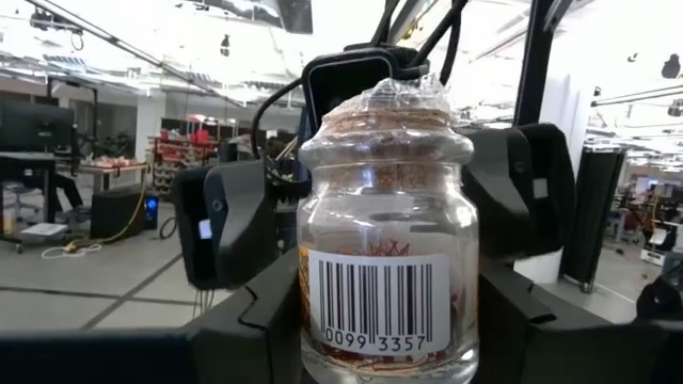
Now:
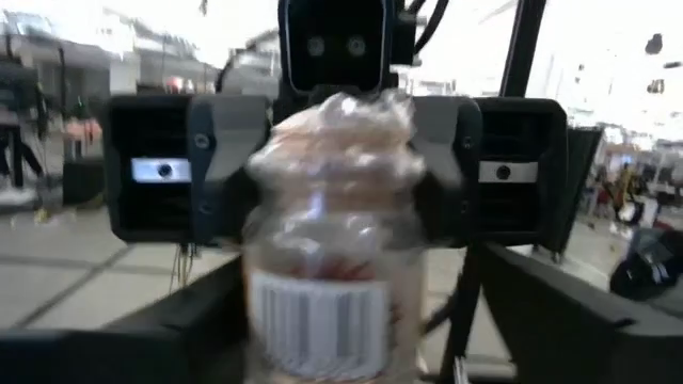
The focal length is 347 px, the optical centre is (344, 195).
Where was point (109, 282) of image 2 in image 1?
[131, 312]
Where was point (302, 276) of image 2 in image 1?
moved
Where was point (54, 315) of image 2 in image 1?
hidden
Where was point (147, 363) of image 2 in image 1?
on the gripper
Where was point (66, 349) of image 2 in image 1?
on the gripper
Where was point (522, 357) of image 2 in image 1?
on the gripper
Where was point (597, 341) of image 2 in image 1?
on the gripper
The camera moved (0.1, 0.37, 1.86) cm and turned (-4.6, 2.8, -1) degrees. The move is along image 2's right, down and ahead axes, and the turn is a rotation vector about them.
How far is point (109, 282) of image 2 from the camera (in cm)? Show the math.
Match in image 1: (131, 312)
Lens distortion: small
With the camera's turn undone = (131, 312) rotated by (4.6, -2.8, 1) degrees = (110, 281)
Shift in x = 110 − 109 = 1 px, too small to triangulate
Estimated depth ≈ 268.5 cm
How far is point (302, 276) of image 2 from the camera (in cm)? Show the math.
Match in image 1: it moved, so can't triangulate
Estimated depth ≈ 6.6 cm
